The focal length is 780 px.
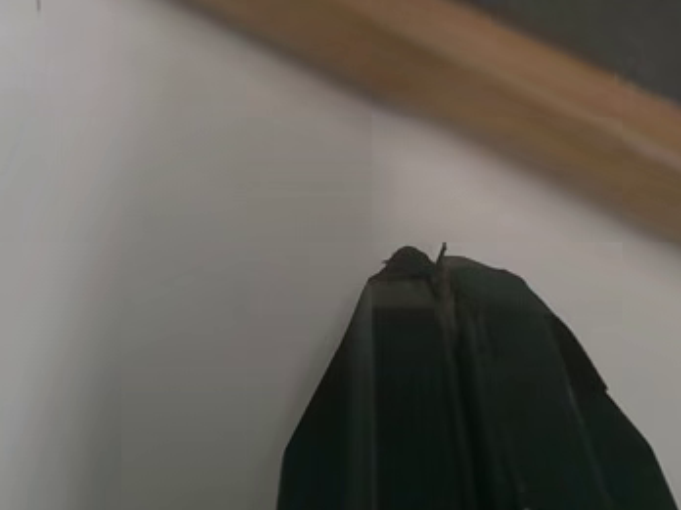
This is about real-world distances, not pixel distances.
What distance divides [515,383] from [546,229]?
2.72 inches

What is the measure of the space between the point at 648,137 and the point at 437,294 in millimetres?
48

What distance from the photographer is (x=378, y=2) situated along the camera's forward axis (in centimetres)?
11.2

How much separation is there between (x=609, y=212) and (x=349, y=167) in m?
0.046

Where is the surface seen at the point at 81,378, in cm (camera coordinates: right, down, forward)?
(-4.1, 1.9, 12.2)

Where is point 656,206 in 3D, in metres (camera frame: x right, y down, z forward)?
(0.050, -0.008, 0.118)

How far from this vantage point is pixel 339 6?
0.113 meters

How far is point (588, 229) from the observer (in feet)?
0.429

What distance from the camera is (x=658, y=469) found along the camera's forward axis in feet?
0.209

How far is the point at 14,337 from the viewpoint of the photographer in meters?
0.125

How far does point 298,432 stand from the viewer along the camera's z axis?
0.069 m

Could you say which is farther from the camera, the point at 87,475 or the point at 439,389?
the point at 87,475

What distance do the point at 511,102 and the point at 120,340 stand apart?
72mm

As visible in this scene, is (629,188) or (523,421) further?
(629,188)

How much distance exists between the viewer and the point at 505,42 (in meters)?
0.111

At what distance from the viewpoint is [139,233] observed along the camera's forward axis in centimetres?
13.0

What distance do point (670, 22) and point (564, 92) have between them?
2.2cm

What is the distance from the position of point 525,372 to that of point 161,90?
0.094 metres

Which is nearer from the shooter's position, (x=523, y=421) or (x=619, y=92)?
(x=523, y=421)

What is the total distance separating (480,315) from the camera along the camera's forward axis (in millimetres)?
75

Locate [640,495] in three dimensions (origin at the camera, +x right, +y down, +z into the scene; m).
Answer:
(0.024, 0.019, 0.061)
